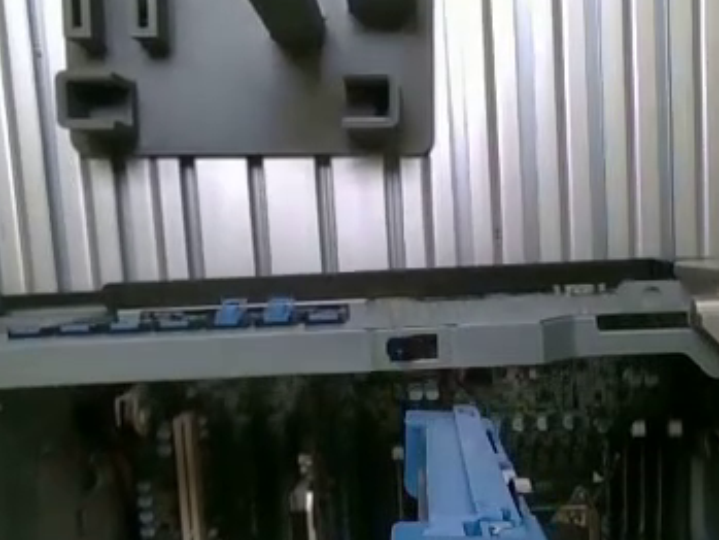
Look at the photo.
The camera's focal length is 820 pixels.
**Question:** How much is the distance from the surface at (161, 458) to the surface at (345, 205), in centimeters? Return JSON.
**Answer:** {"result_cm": 18.0}

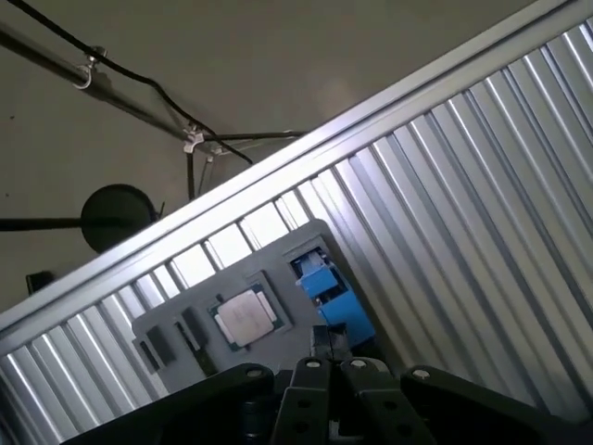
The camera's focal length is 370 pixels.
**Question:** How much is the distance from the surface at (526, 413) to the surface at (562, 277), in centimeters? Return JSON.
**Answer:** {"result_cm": 30.6}

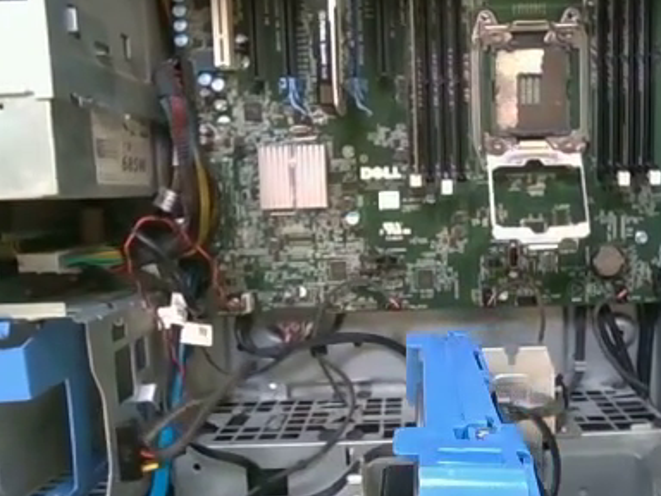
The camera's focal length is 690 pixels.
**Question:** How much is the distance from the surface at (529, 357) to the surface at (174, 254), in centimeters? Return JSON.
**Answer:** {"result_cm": 21.8}

